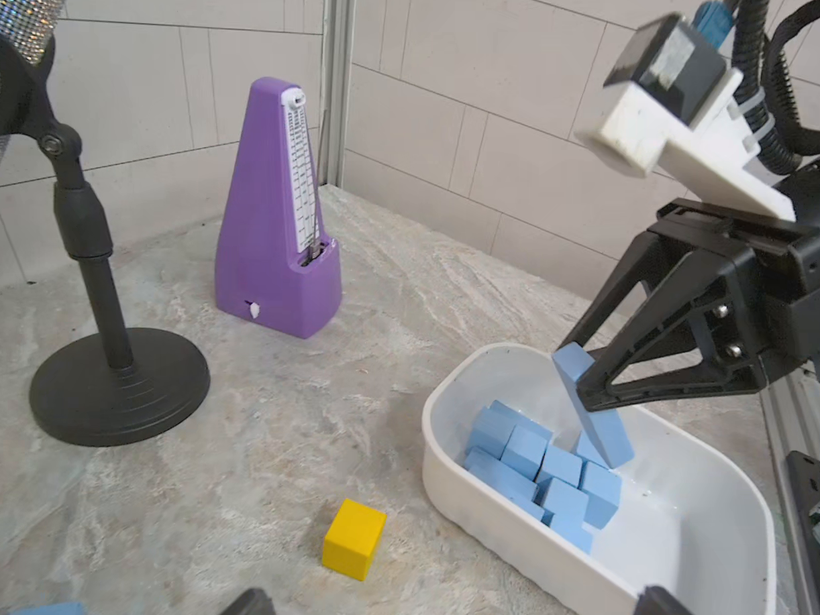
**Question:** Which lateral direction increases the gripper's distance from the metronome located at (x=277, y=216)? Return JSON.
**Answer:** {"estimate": "right"}

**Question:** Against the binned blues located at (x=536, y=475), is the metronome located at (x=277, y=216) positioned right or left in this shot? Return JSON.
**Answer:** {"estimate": "left"}

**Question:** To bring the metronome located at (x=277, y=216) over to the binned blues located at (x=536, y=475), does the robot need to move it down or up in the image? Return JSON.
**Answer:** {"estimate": "down"}

